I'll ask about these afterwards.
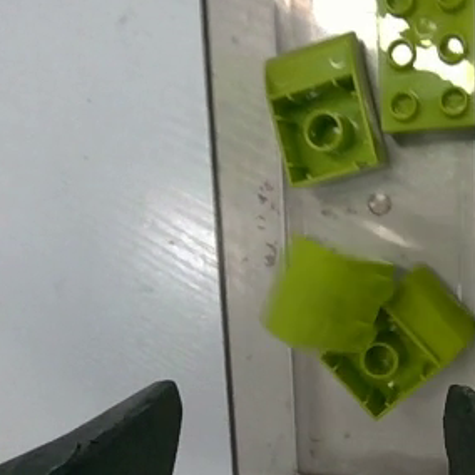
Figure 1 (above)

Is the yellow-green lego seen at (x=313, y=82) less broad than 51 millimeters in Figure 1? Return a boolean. true
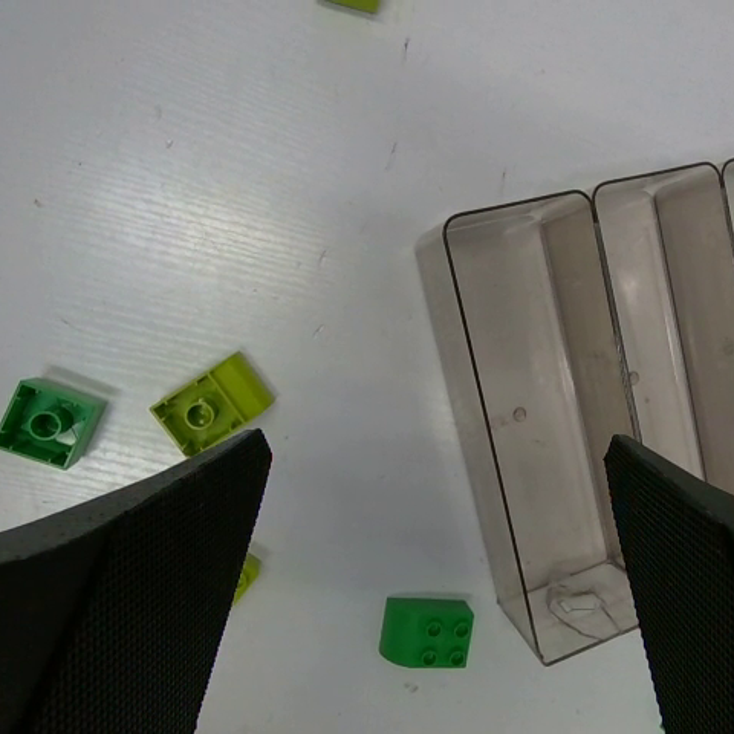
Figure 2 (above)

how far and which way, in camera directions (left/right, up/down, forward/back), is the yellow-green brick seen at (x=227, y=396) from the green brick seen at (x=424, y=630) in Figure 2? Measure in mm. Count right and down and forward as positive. [-92, -129, -38]
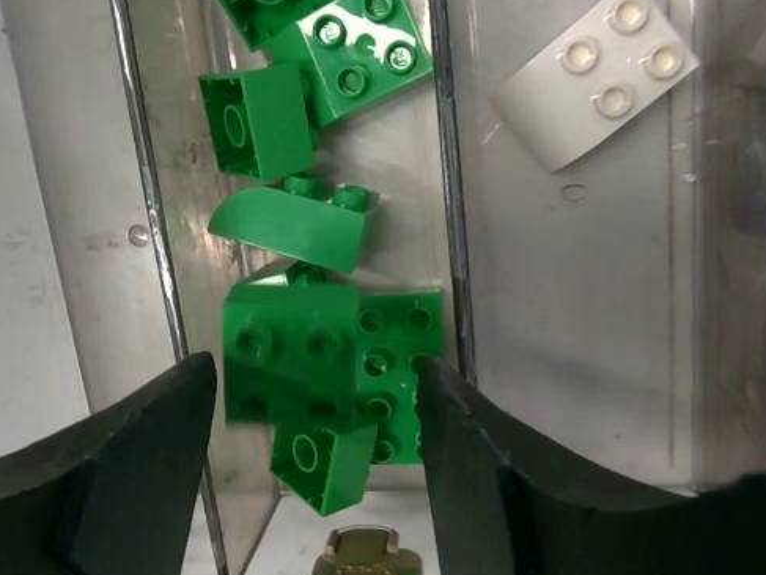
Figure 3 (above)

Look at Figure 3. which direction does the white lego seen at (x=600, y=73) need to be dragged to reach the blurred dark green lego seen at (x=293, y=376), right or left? left
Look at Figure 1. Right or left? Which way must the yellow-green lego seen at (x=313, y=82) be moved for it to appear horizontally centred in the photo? left
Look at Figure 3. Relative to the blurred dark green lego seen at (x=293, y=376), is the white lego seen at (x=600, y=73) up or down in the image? up
